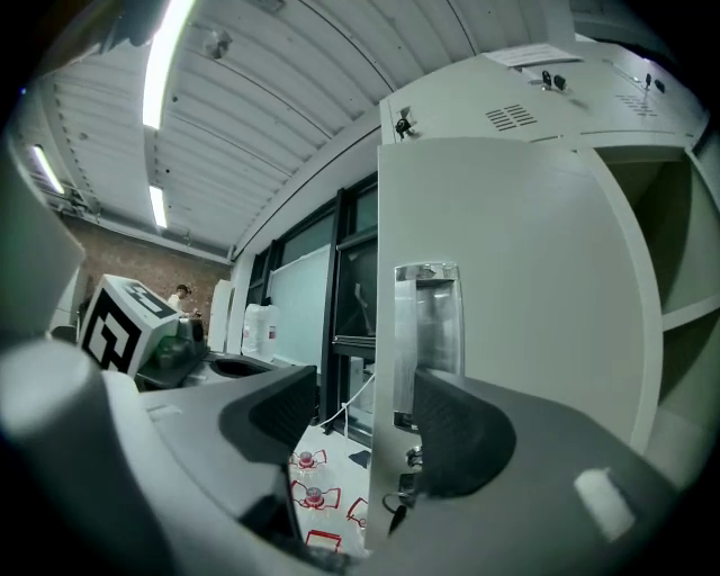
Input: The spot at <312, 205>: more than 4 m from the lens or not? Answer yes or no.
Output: no
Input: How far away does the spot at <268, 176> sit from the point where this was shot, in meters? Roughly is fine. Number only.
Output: 1.75
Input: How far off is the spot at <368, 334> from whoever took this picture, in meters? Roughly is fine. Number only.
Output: 1.36
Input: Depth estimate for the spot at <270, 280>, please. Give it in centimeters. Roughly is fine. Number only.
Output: 261
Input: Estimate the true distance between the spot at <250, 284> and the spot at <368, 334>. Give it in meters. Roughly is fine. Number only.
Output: 2.90
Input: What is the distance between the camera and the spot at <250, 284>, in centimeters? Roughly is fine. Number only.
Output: 306
